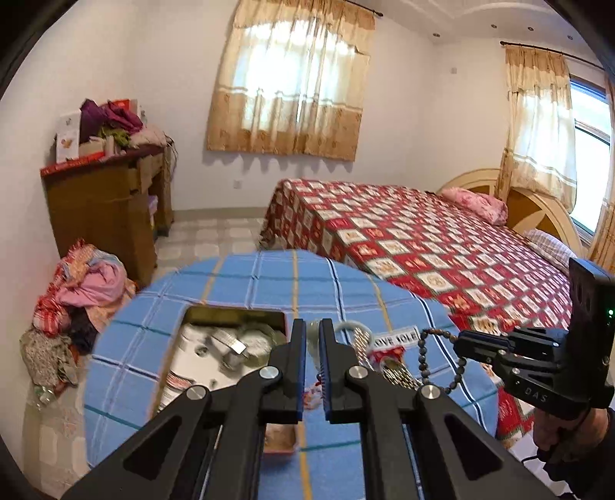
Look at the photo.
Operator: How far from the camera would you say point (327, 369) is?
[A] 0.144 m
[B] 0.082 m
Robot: [B]
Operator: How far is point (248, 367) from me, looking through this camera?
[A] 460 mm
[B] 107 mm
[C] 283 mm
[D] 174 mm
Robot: [C]
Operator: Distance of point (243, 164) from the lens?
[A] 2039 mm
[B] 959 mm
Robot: [A]
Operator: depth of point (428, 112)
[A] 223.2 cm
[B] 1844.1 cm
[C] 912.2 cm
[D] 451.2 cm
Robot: [A]
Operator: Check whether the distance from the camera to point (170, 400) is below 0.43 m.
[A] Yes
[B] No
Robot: [A]
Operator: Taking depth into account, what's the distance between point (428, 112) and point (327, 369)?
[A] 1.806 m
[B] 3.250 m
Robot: [B]
